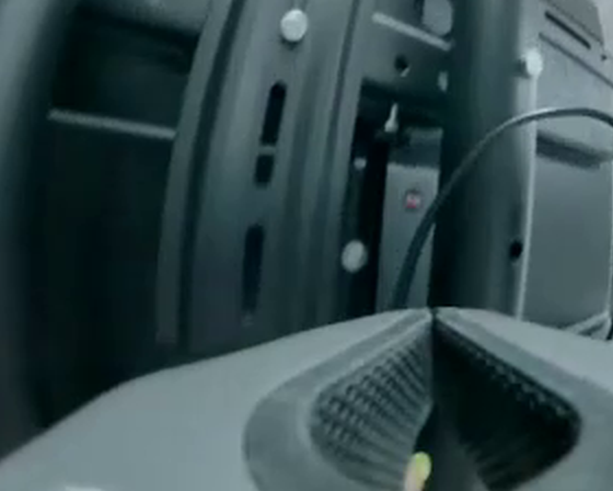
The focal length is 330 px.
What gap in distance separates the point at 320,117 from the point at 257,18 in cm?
5.2

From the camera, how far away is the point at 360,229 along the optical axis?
21.5 centimetres

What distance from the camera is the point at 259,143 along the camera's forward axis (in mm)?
140

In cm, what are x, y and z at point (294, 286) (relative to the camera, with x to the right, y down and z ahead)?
(-0.5, 1.8, 15.7)

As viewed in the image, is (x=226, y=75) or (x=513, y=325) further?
(x=226, y=75)

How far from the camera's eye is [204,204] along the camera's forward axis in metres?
0.14

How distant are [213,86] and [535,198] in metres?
0.34

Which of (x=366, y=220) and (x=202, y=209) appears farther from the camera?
(x=366, y=220)

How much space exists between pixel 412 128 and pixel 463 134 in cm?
5.1

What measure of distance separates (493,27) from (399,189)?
0.414ft

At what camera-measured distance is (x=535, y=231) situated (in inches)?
12.24

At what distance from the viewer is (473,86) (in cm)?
12.4

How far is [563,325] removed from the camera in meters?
0.35

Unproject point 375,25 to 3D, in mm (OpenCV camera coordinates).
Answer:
(29, -110, 141)

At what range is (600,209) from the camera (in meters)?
0.36

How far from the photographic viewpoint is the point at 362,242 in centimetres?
21.7

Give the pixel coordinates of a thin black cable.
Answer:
(550,110)
